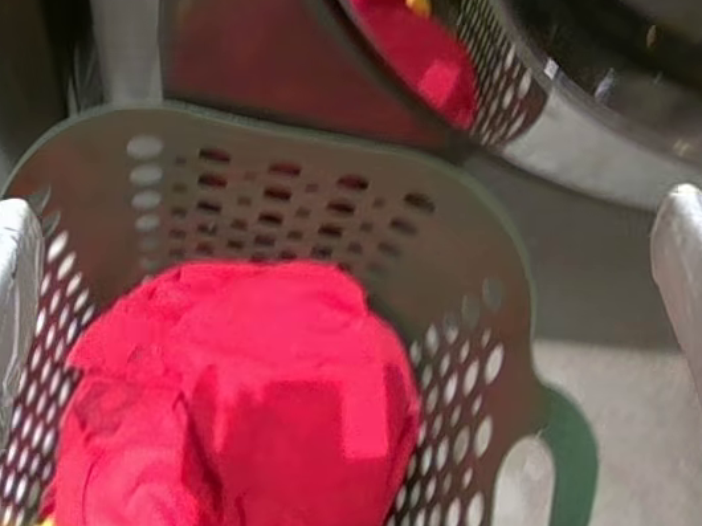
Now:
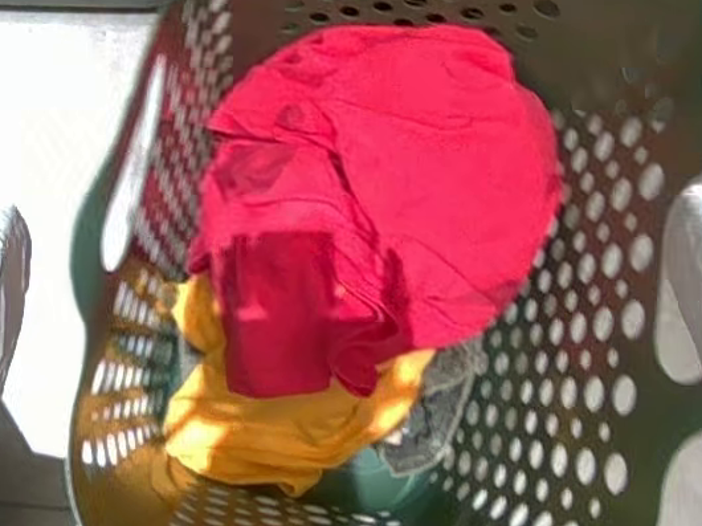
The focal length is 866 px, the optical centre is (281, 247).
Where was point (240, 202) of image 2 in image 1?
[91, 444]
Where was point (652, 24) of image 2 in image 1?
[482, 273]
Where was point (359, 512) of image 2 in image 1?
out of view
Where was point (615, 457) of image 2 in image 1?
out of view
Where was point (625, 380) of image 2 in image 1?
out of view
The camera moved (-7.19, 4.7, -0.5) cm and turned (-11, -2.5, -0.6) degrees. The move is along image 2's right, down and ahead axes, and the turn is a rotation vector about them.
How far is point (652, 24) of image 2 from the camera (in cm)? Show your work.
Match in image 1: (482, 273)
Lens distortion: small
With the camera's turn undone = (482, 273) rotated by (11, 2.5, 0.6) degrees = (526, 107)
Parallax in x = 526 - 652 = -126 px
Pixels from centre = 526 - 281 = 245 px
Depth = (focal length * move right - pixels from centre * move ahead) / parallax = (866 * (-7.19) - 245 * (-0.5)) / (-126) = (-6226.54 - (-122.5)) / (-126) = -6104.04 / (-126) = 48.4 cm
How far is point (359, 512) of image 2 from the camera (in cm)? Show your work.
Match in image 1: out of view, so can't triangulate
Depth ~ 64.7 cm
